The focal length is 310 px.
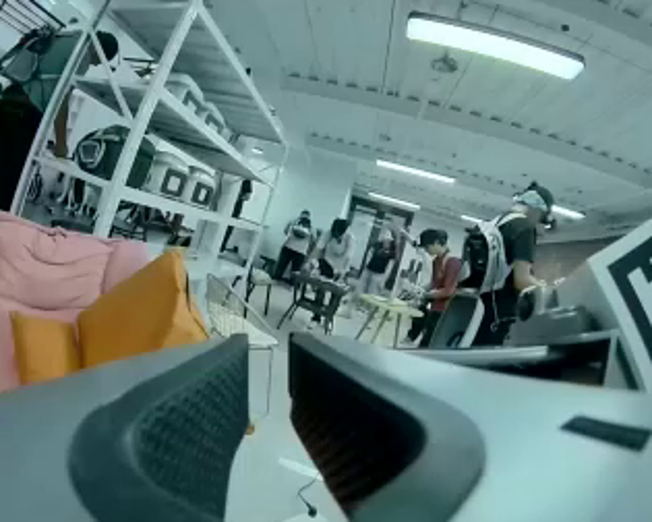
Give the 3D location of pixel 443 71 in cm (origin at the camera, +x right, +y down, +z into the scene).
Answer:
(89.9, -128.8, 194.1)

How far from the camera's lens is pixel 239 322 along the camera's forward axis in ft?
5.86

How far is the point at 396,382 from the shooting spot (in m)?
0.09

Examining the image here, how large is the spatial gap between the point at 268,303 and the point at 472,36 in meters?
3.21

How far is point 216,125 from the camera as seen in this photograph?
5.728 ft

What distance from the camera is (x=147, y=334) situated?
2.190 feet

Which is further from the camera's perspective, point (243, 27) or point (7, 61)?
point (243, 27)

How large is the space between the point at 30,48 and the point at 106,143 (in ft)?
3.09

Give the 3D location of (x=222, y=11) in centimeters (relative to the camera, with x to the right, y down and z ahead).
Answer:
(-89.4, -228.8, 217.0)

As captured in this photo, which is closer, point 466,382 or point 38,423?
point 38,423

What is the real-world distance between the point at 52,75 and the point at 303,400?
6.544 ft

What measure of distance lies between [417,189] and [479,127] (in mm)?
1741

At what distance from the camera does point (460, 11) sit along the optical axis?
1.55 meters

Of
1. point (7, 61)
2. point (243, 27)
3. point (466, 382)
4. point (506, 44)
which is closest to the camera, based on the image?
point (466, 382)

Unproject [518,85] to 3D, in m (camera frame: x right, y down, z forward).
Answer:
(1.804, -1.441, 2.376)

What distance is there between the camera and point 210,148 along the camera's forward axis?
1.87 m

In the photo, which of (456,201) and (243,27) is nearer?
(243,27)

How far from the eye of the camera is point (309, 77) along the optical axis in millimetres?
3202

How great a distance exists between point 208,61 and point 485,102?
274.0cm

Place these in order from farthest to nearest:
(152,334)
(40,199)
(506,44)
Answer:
(40,199)
(506,44)
(152,334)

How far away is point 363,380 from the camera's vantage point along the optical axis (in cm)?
9.0

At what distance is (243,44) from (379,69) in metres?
1.51

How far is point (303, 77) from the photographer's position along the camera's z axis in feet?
10.60
